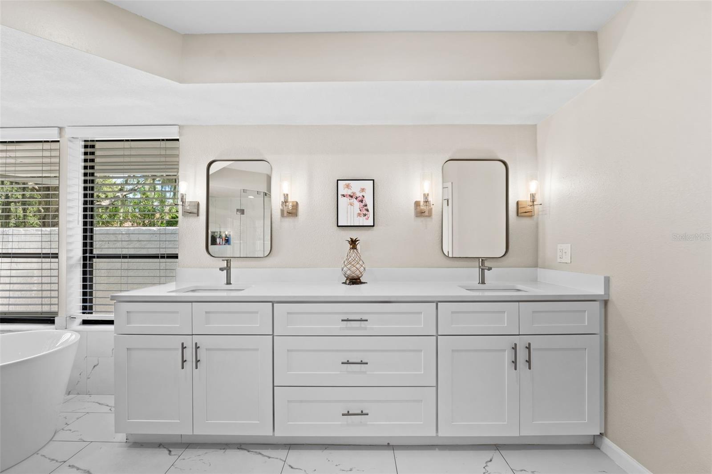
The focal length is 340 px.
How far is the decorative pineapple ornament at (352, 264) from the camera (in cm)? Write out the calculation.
Edges: (352, 237), (354, 285)
Actual span ≈ 33.7 cm
Span in the image = sqrt((354 - 352)^2 + (285 - 237)^2) = 48 px
Distance = focal length * actual span / span in the image = 340 * 33.7 / 48 = 238.7 cm
